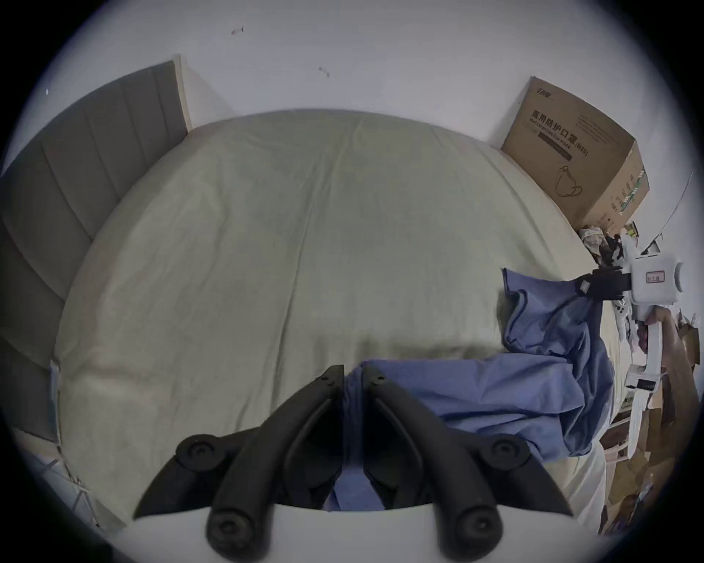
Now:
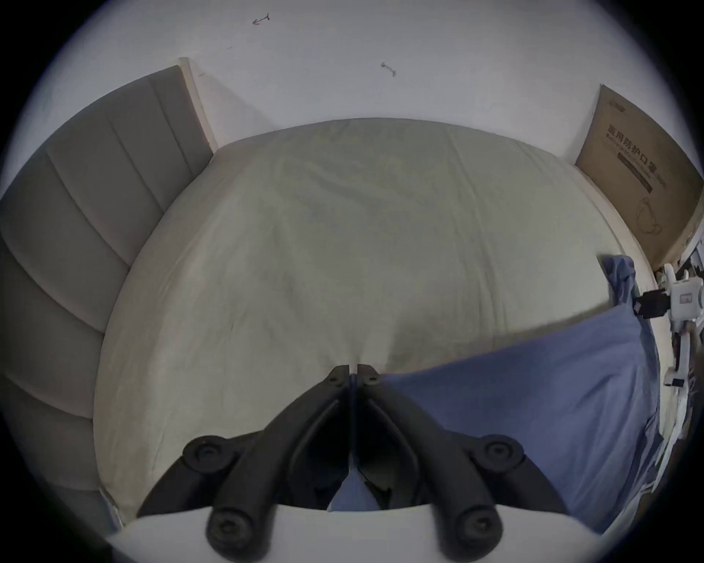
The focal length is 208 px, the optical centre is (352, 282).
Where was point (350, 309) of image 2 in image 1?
[249, 185]
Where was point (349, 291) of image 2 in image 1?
[251, 179]
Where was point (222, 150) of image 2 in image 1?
[194, 130]
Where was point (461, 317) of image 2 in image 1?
[305, 185]
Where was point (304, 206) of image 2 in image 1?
[241, 154]
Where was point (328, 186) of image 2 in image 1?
[258, 144]
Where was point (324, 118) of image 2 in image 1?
[273, 109]
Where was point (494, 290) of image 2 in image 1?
[332, 178]
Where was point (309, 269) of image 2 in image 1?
[235, 175]
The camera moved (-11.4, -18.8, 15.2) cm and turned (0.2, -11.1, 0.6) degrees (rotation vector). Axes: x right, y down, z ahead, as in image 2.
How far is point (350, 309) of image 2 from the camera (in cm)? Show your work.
In image 1: (249, 185)
Lens distortion: too large to triangulate
Estimated depth: about 18.1 cm
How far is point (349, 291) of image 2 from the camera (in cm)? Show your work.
In image 1: (251, 179)
Lens distortion: too large to triangulate
Estimated depth: about 19.1 cm
